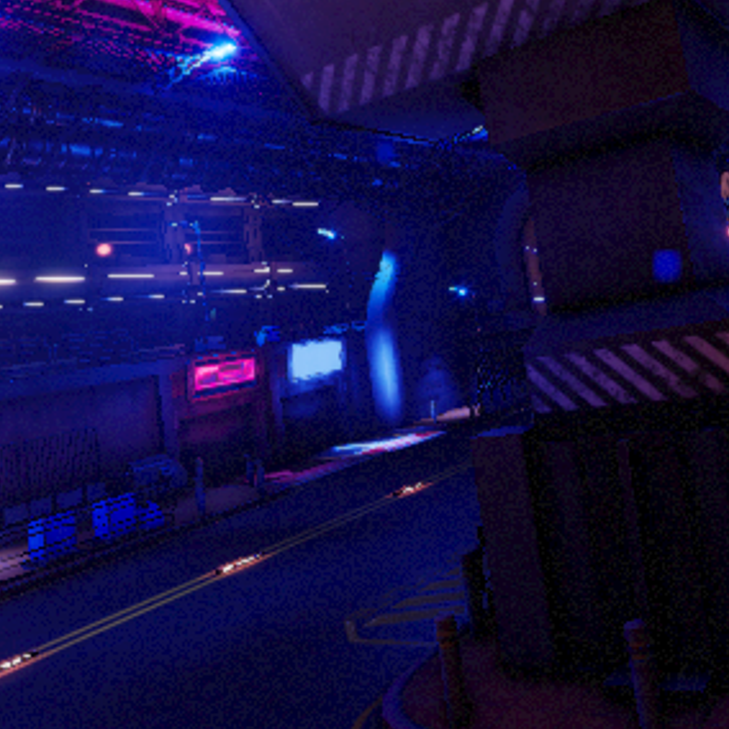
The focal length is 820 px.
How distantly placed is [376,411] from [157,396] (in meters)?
11.3

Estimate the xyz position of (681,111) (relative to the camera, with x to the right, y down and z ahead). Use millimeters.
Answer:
(3716, -2945, 8834)

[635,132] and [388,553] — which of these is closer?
[635,132]

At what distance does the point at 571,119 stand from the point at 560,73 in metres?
0.60

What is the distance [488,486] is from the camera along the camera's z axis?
10.2 m

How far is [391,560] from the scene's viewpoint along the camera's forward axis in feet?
56.7

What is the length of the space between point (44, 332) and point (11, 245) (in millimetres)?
3727

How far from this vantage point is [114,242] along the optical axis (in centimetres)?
3864

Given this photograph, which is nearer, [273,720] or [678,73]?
[678,73]

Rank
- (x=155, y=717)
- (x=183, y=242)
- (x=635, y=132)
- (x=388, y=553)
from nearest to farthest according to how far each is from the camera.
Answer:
(x=635, y=132) < (x=155, y=717) < (x=388, y=553) < (x=183, y=242)

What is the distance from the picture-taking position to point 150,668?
46.4 ft

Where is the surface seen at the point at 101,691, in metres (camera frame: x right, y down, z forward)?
(-3.52, 4.40, 13.63)

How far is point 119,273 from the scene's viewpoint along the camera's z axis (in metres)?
37.3

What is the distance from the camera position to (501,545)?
33.5 feet

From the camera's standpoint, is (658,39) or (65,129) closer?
(658,39)

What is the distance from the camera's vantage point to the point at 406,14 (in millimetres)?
9994

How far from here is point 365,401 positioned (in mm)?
41261

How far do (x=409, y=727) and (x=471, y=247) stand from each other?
1413 inches

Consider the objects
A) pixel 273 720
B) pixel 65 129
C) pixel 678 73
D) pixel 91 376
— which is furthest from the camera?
pixel 91 376

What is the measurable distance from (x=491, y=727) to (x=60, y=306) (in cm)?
3024

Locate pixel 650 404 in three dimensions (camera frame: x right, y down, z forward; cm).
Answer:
(332, 44, 932)

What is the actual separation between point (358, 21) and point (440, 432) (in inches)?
1075

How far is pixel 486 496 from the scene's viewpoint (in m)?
10.3
